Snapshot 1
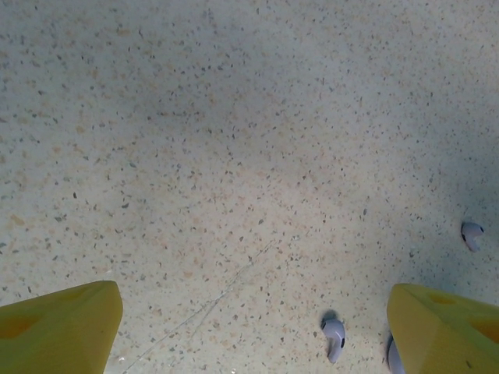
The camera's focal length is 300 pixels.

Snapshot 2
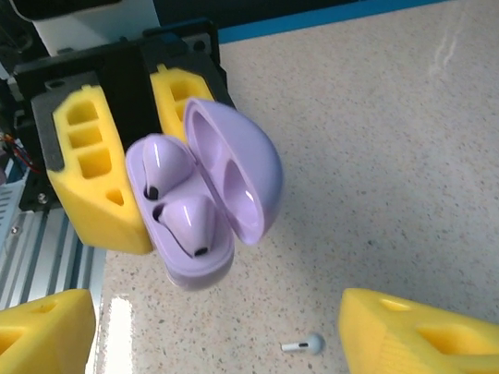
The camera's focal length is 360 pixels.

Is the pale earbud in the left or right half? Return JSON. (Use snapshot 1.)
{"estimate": "right"}

